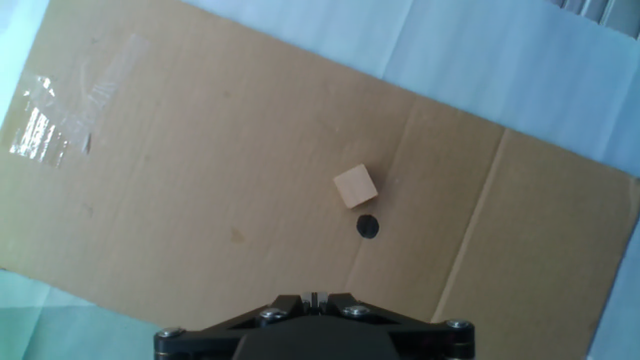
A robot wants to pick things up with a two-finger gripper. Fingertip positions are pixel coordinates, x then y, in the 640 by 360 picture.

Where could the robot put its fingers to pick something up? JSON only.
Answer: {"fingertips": [[328, 198], [379, 173]]}

